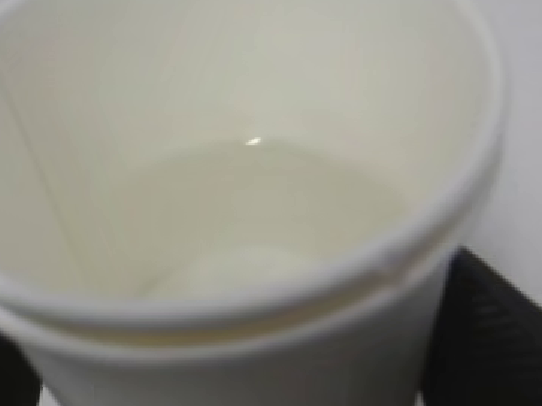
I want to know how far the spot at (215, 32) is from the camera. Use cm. Its depth is about 11.7 centimeters.
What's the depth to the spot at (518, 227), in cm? 18.2 centimeters from the camera.
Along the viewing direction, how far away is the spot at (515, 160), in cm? About 19.8 centimeters from the camera.
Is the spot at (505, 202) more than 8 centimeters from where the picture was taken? yes
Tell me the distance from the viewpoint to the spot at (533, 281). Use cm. Somewhere near 16.9 centimeters.
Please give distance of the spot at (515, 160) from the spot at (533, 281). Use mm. Close to 41 millimeters.
